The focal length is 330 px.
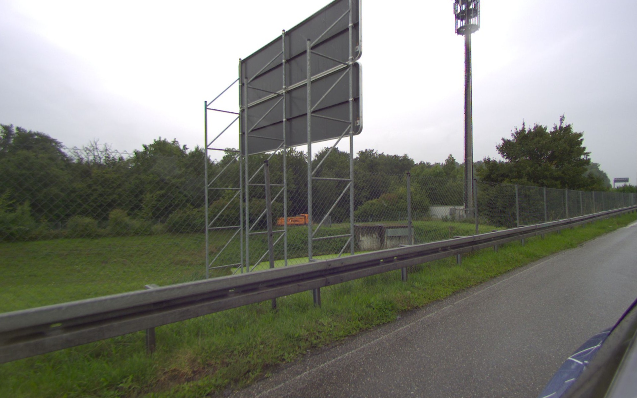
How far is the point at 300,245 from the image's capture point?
44.1 m

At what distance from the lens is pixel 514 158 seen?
2514 centimetres

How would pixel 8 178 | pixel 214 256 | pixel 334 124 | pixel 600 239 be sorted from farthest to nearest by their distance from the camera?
pixel 8 178, pixel 214 256, pixel 600 239, pixel 334 124

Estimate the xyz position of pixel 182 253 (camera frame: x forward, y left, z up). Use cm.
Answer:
(3659, 1464, -625)

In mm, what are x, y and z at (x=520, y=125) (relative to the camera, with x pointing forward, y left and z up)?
(24507, -15308, 4986)

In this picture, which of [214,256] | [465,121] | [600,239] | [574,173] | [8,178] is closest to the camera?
[600,239]

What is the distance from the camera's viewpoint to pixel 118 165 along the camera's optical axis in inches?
2458

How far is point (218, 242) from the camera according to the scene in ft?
132

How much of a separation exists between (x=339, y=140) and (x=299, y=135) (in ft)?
5.76

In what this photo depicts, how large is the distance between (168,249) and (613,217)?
37577mm

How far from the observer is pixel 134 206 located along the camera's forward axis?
58.4 meters

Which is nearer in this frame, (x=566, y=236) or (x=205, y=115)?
(x=205, y=115)

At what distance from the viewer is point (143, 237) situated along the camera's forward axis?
122 feet

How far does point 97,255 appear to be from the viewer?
3222cm

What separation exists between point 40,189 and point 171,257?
1039 inches

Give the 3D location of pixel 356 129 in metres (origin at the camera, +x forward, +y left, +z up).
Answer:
(5.95, -0.77, 1.14)

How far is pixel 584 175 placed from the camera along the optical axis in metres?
21.9

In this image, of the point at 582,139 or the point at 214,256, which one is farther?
the point at 214,256

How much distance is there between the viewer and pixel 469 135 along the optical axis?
65.0m

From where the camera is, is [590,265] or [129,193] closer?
[590,265]

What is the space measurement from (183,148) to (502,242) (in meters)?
73.2

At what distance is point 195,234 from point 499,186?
1298 inches

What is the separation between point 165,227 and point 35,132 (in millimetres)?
38034
